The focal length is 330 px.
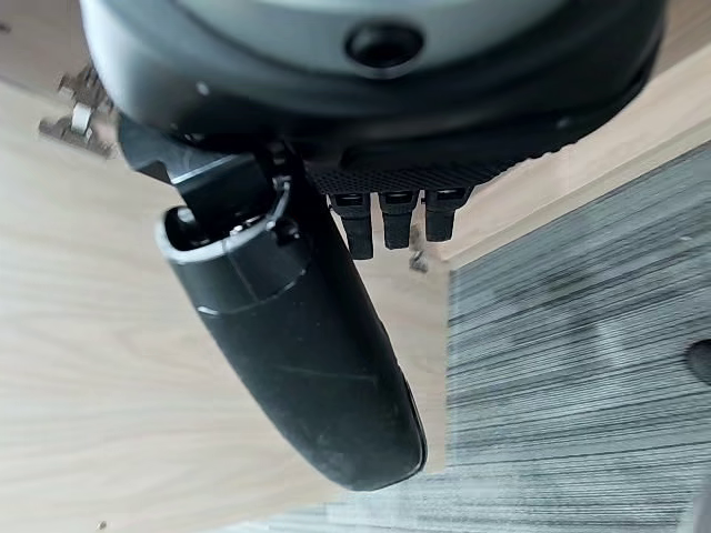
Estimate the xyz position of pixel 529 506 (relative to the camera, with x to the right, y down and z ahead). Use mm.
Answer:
(310, 407, 589)

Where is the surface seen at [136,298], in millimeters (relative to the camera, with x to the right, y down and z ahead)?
(-226, 22, 348)

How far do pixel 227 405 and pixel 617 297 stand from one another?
0.613 m

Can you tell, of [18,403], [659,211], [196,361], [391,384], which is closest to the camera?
[391,384]

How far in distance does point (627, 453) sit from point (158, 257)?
704 millimetres

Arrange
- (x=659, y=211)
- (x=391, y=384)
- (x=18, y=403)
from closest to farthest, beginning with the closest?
(x=391, y=384), (x=18, y=403), (x=659, y=211)

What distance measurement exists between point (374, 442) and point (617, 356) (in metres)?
0.622

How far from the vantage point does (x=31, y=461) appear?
28.3 centimetres

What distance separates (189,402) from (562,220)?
68.1 cm

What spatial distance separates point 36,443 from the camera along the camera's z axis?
0.286 m

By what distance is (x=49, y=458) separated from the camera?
0.952 feet

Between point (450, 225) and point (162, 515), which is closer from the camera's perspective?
point (450, 225)

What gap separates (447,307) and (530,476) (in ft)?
1.096

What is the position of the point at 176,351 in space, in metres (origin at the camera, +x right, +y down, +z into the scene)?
(-0.193, 0.081, 0.364)

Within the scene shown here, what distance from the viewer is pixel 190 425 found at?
1.194 ft

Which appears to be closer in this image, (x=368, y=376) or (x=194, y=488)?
(x=368, y=376)

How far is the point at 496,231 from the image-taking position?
0.657 m

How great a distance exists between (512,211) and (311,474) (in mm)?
564

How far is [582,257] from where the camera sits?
1.963 feet

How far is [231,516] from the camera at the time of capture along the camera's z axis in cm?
37.9

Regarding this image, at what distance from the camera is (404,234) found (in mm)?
148

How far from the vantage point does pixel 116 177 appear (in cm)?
35.2

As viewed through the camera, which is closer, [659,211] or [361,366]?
[361,366]
